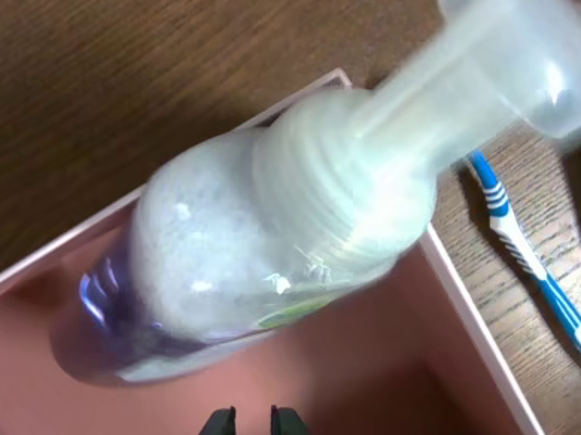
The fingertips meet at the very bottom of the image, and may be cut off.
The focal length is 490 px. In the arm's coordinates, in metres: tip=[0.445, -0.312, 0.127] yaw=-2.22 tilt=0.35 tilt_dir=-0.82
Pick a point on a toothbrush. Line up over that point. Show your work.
Toothbrush: at (504, 224)
Going straight down, the gripper lands at: (239, 302)
Gap right in the picture ≈ 0.120 m
Gap up in the picture ≈ 0.038 m
Picture right, in the arm's axes = (cos(yaw), sin(yaw)) = (cos(-2.22), sin(-2.22)) = (-0.605, -0.797)
Picture up, in the arm's axes = (-sin(yaw), cos(yaw)) = (0.797, -0.605)
Move = gap right × picture right + gap up × picture up = 0.120 × (-0.605, -0.797) + 0.038 × (0.797, -0.605) = (-0.042, -0.119) m
Target = tip + move = (0.445, -0.312) + (-0.042, -0.119) = (0.403, -0.431) m
Length of the move = √((-0.042)² + (-0.119)²) = 0.126 m
Lined up before the move (within 0.02 m)? 0.126 ≥ 0.02, so no
